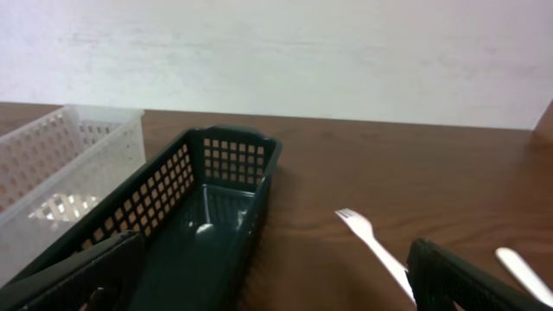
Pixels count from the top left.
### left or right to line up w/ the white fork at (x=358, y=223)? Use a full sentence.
The lateral correction needed for the white fork at (x=358, y=223) is to the right.

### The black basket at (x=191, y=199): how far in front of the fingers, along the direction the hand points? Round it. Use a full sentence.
The black basket at (x=191, y=199) lies ahead of the gripper tips, along the gripper axis, by 24 cm.

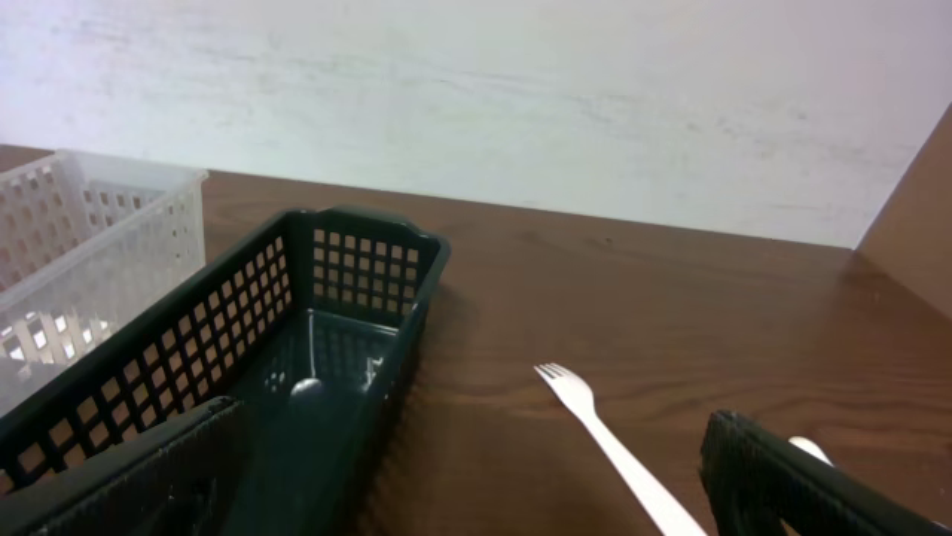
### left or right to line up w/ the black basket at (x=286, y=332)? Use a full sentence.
The lateral correction needed for the black basket at (x=286, y=332) is to the left.

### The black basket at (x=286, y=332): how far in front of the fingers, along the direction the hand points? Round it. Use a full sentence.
The black basket at (x=286, y=332) lies ahead of the gripper tips, along the gripper axis, by 24 cm.

